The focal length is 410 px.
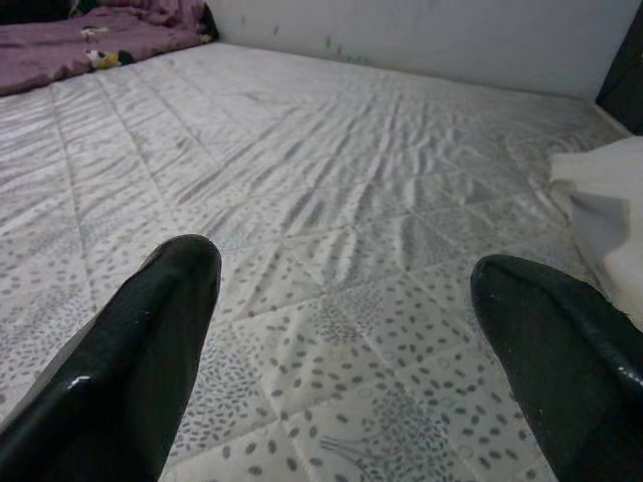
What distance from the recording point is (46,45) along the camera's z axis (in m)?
1.04

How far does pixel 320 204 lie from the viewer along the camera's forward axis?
55.2 centimetres

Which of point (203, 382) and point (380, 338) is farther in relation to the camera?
point (380, 338)

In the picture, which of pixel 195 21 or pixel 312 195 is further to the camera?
pixel 195 21

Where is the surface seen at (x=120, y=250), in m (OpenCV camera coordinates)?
(-0.214, 0.011, 0.427)

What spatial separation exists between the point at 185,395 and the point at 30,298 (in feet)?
1.18

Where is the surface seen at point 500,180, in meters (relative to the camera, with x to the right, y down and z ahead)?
(0.303, -0.103, 0.693)

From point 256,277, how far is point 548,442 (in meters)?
0.35

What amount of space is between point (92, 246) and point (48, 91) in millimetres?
611

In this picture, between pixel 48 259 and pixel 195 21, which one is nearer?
pixel 48 259

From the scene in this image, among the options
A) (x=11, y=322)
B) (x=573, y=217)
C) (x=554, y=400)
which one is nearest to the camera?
(x=554, y=400)

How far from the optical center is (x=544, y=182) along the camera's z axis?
70.7cm

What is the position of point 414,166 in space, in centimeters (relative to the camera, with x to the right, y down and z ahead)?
(15.6, -12.8, 69.8)

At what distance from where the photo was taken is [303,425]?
288mm

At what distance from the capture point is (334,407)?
0.30m

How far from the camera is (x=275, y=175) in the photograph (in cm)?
60.9

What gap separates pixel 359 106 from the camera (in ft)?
3.10

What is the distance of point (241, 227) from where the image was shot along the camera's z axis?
19.08 inches

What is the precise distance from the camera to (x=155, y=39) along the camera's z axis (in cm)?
120.0

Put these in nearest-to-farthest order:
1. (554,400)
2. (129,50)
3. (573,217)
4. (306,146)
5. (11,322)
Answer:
1. (554,400)
2. (11,322)
3. (573,217)
4. (306,146)
5. (129,50)

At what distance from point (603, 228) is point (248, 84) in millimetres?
824

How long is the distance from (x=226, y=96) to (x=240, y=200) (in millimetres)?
468

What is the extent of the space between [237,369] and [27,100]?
0.78m
